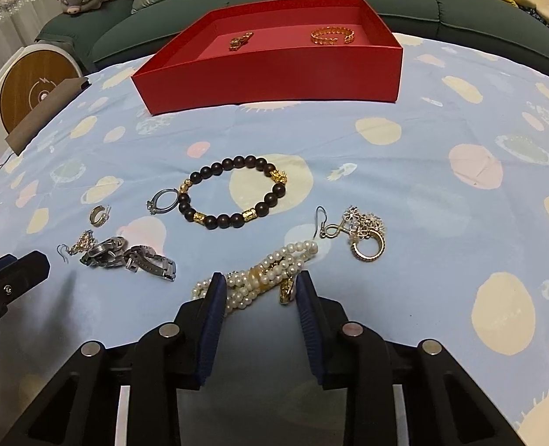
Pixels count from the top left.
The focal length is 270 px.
Along the viewing direction, how far away is the surface at column 143, row 78?
Answer: About 196 millimetres
For the log: distance between the surface at column 334, row 106 and the surface at column 158, row 139?
Answer: About 151 millimetres
The surface at column 404, row 231 — depth?
Answer: About 132 millimetres
Range to the surface at column 468, row 80?
Answer: About 202 millimetres
